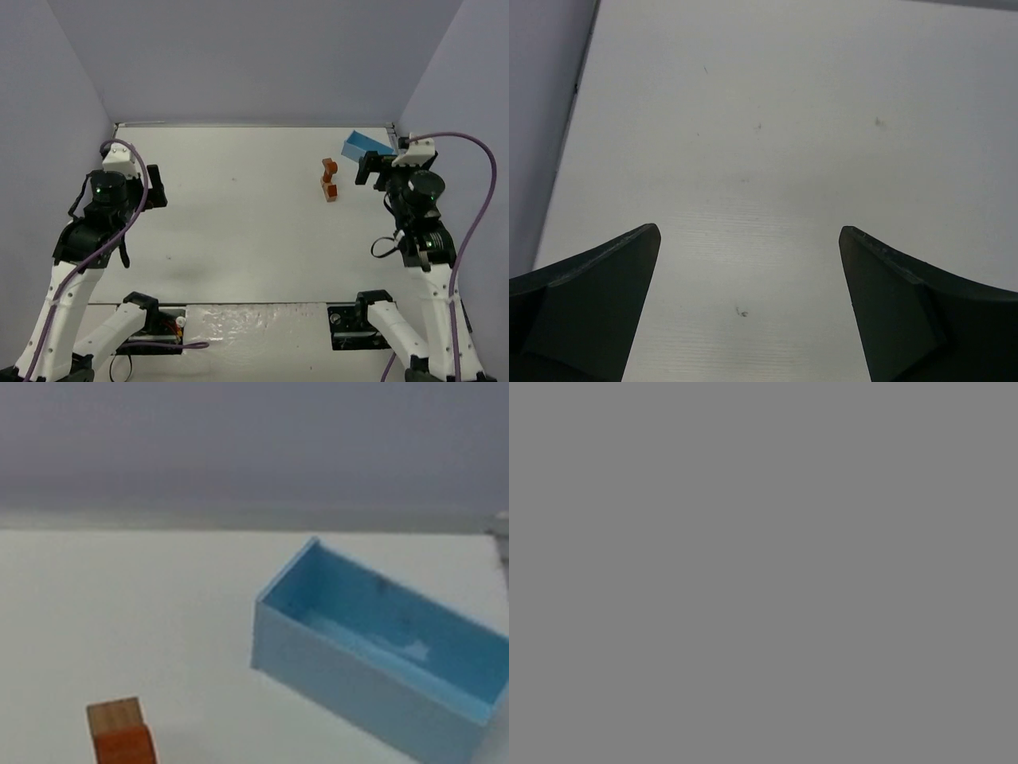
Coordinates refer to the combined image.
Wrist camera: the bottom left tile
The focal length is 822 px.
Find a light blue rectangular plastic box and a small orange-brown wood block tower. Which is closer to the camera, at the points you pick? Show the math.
Light blue rectangular plastic box: at (364, 700), depth ≈ 54.7 cm
Small orange-brown wood block tower: at (125, 760), depth ≈ 41.9 cm
Comparison: 41.9 < 54.7
Closer: small orange-brown wood block tower
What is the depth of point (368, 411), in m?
0.638
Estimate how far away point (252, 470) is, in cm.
68.6
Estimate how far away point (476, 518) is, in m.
0.717
